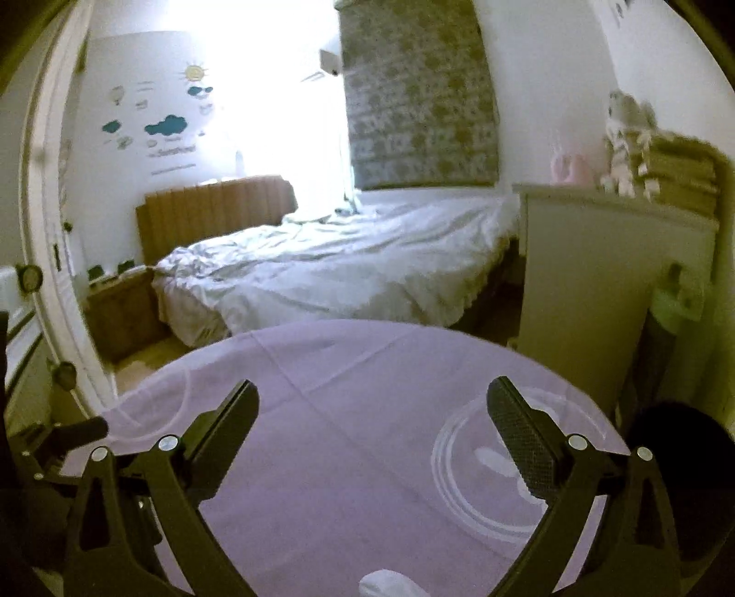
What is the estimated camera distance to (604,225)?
46.3cm

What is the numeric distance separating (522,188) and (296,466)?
690 millimetres

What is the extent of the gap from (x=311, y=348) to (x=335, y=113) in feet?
8.328

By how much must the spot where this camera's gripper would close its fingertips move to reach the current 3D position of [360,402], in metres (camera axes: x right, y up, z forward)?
(-0.012, -0.058, 0.134)

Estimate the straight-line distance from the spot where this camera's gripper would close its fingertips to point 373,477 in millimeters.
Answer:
108

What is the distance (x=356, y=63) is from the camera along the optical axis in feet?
5.860

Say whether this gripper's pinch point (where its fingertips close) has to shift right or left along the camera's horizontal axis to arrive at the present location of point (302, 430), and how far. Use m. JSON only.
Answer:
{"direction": "left", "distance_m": 0.063}

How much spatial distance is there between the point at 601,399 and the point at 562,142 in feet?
4.941

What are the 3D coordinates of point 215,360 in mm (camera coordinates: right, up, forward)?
(-207, -73, 333)

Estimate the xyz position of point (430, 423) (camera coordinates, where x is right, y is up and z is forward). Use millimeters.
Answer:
(52, -103, 230)

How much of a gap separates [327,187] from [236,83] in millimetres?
1542

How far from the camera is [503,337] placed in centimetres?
130.8

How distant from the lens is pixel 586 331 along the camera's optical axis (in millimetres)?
570

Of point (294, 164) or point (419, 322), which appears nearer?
point (419, 322)

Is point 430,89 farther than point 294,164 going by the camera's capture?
No

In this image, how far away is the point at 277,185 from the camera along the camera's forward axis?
2587 mm

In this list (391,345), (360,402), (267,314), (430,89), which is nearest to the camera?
(360,402)

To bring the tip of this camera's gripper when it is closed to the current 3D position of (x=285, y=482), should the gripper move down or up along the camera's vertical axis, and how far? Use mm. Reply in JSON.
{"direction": "down", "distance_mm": 99}

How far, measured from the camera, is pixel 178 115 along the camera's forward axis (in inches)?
64.75

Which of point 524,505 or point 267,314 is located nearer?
point 524,505

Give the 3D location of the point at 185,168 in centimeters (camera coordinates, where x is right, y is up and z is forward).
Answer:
(-163.0, 120.2, 189.1)

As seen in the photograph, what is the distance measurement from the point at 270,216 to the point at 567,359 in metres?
2.673

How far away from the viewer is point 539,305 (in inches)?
25.40

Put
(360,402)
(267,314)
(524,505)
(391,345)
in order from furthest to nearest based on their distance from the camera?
(267,314)
(391,345)
(360,402)
(524,505)

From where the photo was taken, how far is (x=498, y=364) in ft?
0.952

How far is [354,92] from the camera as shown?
1929mm

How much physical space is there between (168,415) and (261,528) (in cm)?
18.0
